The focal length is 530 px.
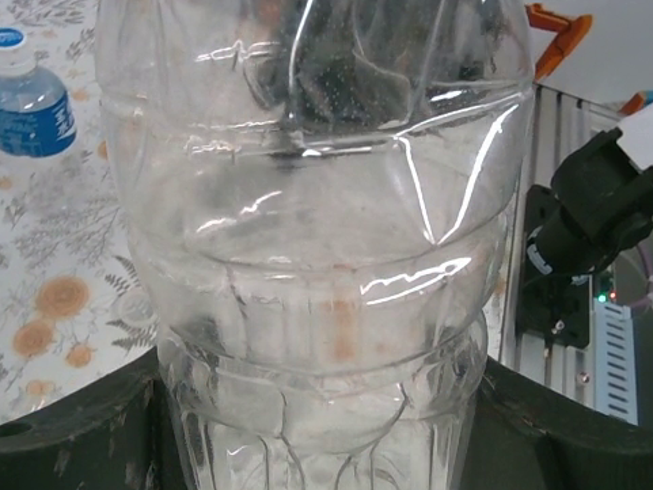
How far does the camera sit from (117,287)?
44.9 cm

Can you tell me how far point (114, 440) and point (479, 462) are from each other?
62mm

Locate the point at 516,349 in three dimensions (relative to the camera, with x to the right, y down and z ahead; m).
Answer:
(0.176, 0.097, 0.491)

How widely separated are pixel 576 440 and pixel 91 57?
67.4cm

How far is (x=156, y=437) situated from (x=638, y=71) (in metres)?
0.793

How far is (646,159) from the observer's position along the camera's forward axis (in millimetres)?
426

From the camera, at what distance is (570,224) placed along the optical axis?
49.4cm

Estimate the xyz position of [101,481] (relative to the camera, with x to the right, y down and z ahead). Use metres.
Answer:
(-0.032, 0.033, 0.073)

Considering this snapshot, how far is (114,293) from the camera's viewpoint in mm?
445

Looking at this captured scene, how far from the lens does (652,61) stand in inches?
27.16

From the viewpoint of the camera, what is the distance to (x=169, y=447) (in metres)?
0.102

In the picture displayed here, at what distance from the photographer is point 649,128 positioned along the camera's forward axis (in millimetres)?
428

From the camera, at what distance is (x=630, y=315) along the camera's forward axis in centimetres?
53.9

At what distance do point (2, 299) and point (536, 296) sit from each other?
479 millimetres

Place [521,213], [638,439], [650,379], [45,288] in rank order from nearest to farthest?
[638,439] → [45,288] → [650,379] → [521,213]

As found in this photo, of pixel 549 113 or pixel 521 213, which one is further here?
pixel 549 113
